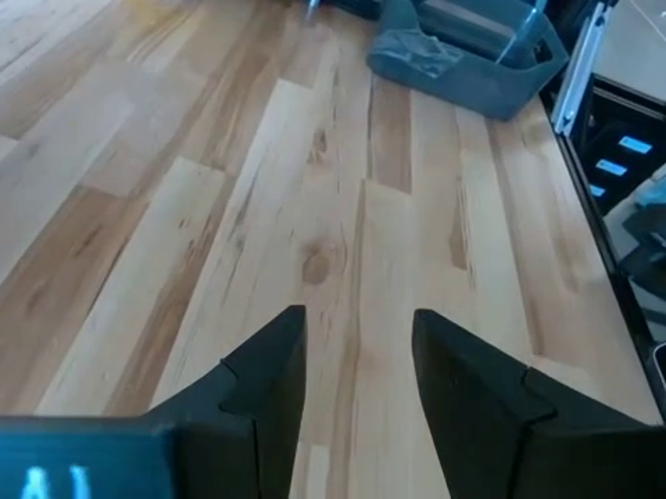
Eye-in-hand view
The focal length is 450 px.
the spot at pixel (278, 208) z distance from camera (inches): 12
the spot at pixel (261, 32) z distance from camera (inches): 18
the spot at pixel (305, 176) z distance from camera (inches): 13
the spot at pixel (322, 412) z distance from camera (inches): 9
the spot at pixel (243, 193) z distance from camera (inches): 12
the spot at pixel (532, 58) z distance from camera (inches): 20
